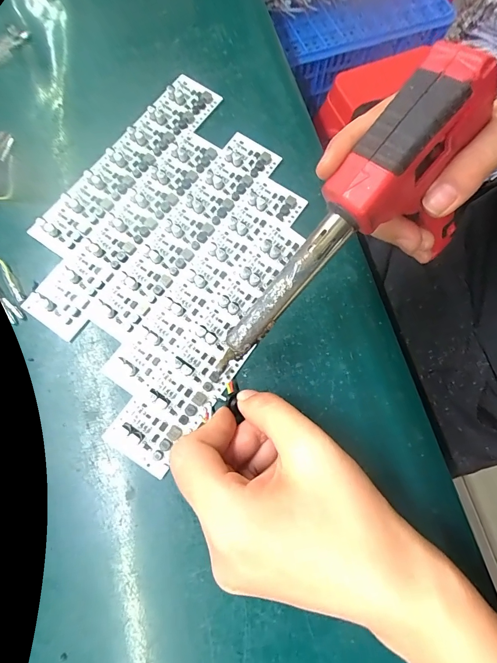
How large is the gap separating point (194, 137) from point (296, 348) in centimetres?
17.7

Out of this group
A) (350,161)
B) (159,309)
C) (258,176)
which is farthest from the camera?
(258,176)

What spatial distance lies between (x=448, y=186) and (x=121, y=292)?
198mm

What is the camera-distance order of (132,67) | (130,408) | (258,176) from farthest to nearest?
(132,67) → (258,176) → (130,408)

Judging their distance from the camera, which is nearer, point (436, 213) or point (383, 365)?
point (436, 213)

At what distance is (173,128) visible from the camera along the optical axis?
26.4 cm

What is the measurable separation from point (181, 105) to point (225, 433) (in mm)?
250

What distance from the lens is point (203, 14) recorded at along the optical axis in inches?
11.76

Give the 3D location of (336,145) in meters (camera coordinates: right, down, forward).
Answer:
(0.041, -0.086, 0.160)

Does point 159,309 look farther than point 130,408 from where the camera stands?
Yes

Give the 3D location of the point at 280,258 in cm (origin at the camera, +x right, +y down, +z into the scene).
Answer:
(2.2, -4.9, 23.2)

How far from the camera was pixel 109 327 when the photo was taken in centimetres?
22.2

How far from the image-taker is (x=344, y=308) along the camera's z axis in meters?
0.227

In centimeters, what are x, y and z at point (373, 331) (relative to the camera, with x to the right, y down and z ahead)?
(8.1, 0.0, 22.4)

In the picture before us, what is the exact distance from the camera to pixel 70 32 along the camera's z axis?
29.9cm

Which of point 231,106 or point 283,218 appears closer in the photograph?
point 283,218

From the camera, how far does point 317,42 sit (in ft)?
2.556

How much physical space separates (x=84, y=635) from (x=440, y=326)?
1.121 feet

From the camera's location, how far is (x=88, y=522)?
0.196 meters

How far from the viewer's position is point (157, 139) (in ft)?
0.858

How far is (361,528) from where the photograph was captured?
13.3 cm

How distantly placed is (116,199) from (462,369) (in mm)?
322

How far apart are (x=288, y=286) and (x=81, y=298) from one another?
14.1 centimetres
